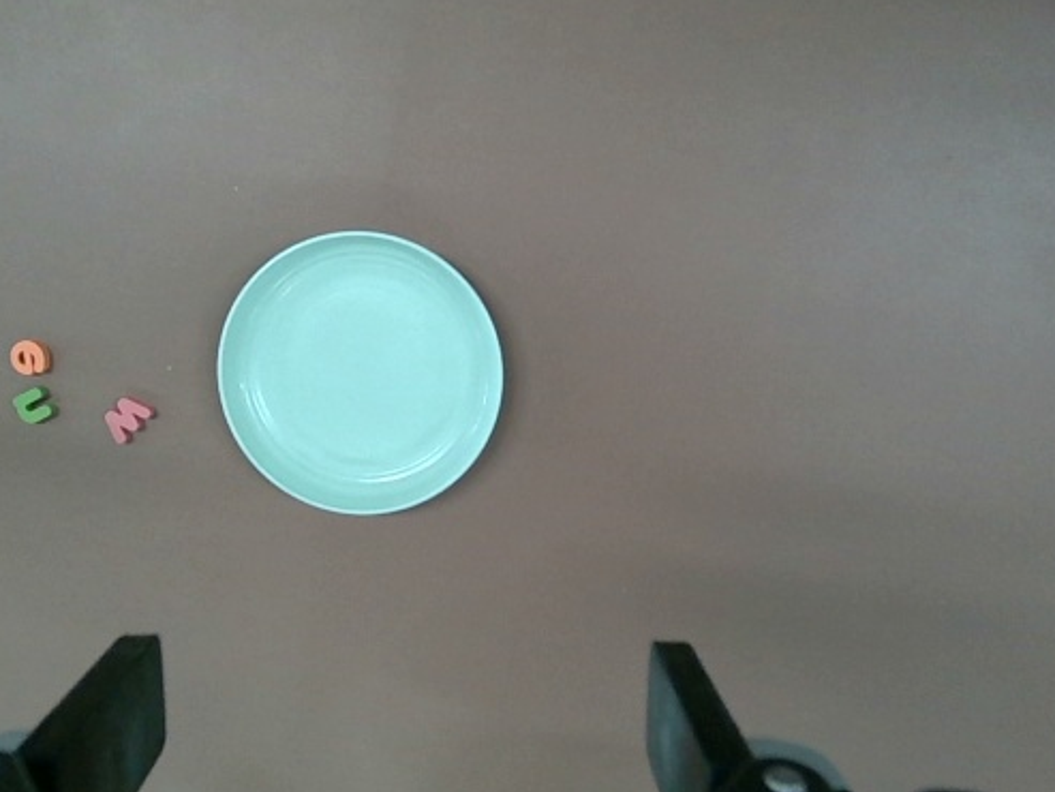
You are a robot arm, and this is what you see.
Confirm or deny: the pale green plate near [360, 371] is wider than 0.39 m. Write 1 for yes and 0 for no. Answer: 0
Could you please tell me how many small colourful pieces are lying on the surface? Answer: There are three small colourful pieces.
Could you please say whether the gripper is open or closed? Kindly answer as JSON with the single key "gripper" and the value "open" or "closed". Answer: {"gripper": "open"}
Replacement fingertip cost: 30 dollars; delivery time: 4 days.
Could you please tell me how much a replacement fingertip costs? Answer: A replacement fingertip costs 30 dollars.
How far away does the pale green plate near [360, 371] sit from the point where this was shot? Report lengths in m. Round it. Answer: Close to 0.59 m.
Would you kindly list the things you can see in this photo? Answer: Pale green plate, colourful letter- or number-shaped pieces, gripper fingers, grey-brown surface
